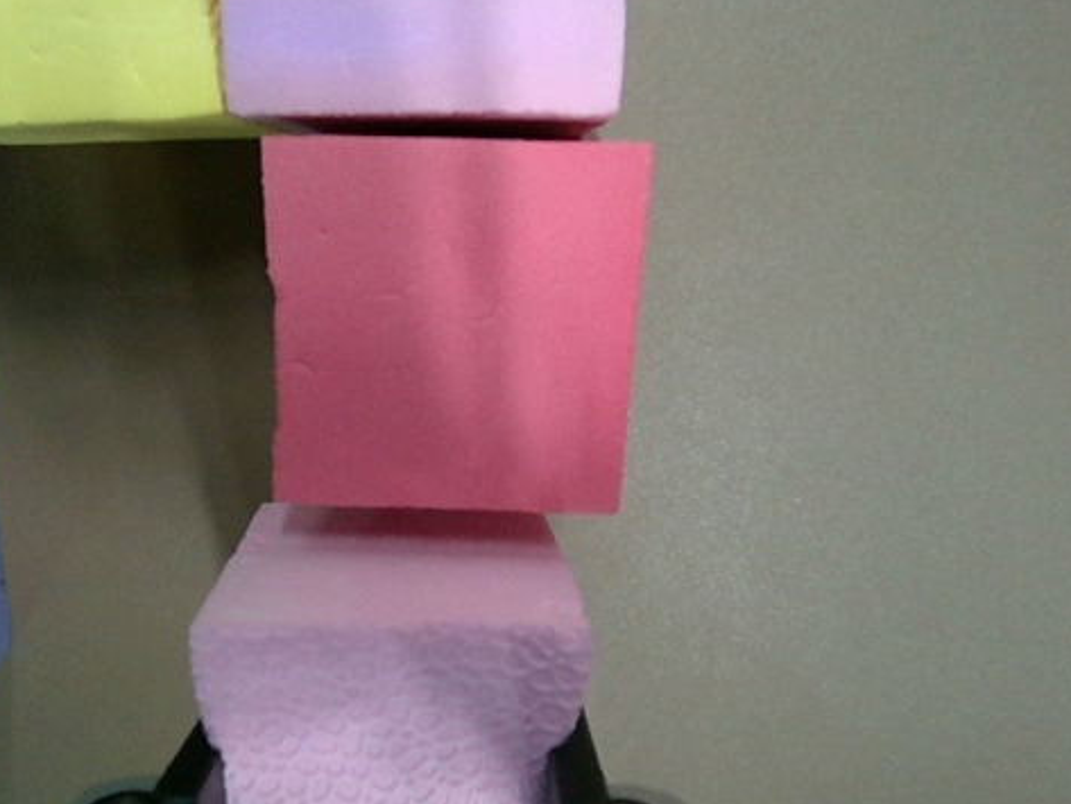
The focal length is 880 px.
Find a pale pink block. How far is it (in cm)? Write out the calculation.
Position in the image: (392, 657)
Endpoints: (211, 736), (564, 736)
Apparent size = 564 − 211 = 353 px
Real size ≈ 5.4 cm
Depth = focal length × real size ÷ apparent size = 880 × 5.4 ÷ 353 = 13.5 cm
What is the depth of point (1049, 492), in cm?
19.9
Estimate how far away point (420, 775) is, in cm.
13.3
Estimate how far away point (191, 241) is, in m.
0.194
